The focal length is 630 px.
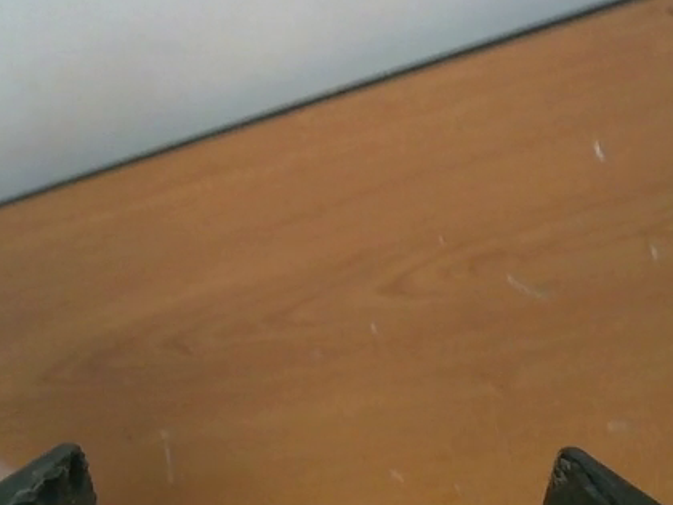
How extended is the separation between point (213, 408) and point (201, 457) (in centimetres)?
3.0

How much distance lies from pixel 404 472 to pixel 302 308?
12.1 centimetres

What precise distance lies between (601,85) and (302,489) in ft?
1.03

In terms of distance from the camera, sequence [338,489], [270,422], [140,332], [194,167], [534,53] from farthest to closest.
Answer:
[194,167] > [534,53] > [140,332] > [270,422] > [338,489]

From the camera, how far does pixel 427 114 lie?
0.45 meters

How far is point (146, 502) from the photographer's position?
34.0 centimetres

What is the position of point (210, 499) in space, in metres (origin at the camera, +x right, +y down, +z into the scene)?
(-0.067, 0.131, 0.330)

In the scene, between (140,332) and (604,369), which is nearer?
(604,369)

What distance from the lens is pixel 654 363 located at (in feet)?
0.98

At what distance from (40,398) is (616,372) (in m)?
0.35

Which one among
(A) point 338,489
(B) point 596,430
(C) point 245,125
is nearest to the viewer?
(B) point 596,430

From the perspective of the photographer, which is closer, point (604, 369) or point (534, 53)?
point (604, 369)

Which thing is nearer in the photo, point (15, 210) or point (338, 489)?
point (338, 489)

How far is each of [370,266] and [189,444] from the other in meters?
0.15

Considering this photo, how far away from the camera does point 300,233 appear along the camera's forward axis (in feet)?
1.39

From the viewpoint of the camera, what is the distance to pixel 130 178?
528 mm

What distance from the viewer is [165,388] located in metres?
0.38

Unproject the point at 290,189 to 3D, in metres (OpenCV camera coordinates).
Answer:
(-0.033, -0.045, 0.453)

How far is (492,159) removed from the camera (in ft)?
1.34

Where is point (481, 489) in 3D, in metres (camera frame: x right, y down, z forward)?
(0.067, 0.109, 0.290)

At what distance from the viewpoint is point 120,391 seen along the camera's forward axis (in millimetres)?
393

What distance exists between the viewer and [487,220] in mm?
381

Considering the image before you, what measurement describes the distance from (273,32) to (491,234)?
244 millimetres
